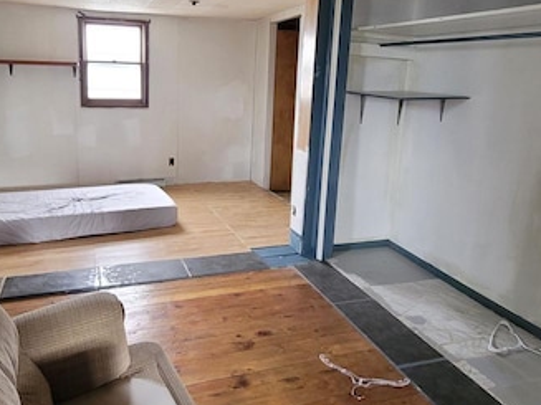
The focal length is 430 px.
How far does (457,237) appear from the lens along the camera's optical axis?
3.31 metres

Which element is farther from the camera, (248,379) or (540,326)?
(540,326)

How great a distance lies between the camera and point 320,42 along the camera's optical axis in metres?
3.13

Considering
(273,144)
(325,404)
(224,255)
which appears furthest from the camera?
(273,144)

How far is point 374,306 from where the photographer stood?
9.43 ft

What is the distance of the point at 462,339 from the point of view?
2669 millimetres

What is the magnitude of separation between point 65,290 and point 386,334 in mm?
2048

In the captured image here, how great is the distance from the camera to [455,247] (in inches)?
131

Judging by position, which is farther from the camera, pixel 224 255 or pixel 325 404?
pixel 224 255

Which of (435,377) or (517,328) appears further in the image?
(517,328)

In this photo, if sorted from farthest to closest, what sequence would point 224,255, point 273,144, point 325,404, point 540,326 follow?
point 273,144 → point 224,255 → point 540,326 → point 325,404

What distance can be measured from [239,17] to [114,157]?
8.03ft

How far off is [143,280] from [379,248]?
208 centimetres

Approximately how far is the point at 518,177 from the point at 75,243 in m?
3.38

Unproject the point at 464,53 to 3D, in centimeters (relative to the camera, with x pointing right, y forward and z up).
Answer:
(135, 308, 107)

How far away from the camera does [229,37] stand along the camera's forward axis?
18.2 ft

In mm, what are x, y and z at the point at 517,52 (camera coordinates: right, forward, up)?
(1519, 2751, 958)

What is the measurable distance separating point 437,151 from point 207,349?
90.1 inches

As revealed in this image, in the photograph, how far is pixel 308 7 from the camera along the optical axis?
3.16 meters

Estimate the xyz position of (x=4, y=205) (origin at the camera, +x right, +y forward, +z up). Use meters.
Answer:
(-2.51, 3.76, -0.02)

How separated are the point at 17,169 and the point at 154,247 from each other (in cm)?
261

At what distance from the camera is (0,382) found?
3.30 ft

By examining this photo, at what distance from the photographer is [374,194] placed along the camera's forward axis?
149 inches
